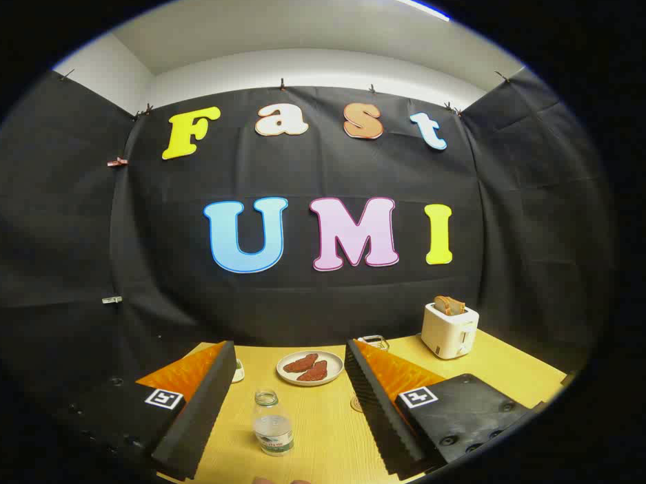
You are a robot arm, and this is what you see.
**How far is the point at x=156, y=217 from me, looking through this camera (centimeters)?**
73.8 centimeters

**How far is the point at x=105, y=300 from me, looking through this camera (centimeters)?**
56.4 centimeters

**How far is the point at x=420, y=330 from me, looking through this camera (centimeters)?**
88.2 centimeters

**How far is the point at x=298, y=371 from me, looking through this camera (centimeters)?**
57.0 centimeters

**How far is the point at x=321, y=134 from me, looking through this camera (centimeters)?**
89.9 centimeters

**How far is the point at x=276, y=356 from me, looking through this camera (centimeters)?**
67.5 centimeters

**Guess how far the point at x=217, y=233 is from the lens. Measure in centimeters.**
77.4 centimeters

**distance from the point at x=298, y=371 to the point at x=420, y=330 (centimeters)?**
60.3 centimeters

